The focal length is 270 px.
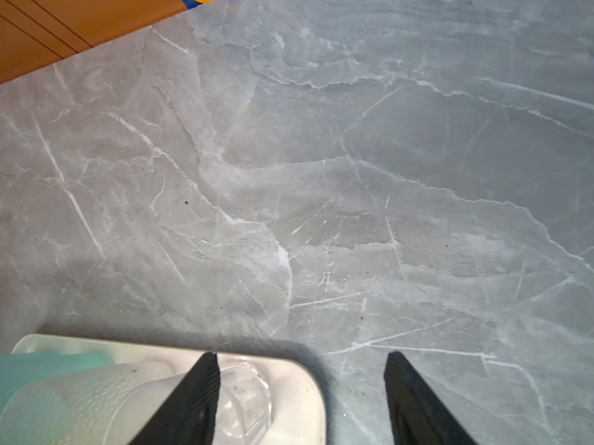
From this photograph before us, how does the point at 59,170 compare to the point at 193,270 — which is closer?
the point at 193,270

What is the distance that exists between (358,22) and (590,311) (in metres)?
0.304

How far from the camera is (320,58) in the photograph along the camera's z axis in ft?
0.942

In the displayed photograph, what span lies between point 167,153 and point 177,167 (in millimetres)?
28

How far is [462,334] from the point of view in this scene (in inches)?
7.82

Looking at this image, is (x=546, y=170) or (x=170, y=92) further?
(x=170, y=92)

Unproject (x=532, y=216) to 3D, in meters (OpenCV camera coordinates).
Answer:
(0.175, -0.004, 0.196)

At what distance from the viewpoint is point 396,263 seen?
0.223m

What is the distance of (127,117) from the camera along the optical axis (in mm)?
376

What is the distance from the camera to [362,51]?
271mm

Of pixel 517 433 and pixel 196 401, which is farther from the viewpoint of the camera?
pixel 517 433

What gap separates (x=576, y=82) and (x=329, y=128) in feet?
0.650

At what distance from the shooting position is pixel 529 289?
18.9 cm

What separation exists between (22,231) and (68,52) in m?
0.307

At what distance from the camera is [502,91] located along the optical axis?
219mm

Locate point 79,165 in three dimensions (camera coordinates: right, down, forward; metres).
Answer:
(-0.305, -0.076, 0.391)

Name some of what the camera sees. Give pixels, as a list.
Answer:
- clear glass (247, 395)

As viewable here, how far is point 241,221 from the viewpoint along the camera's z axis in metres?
0.282
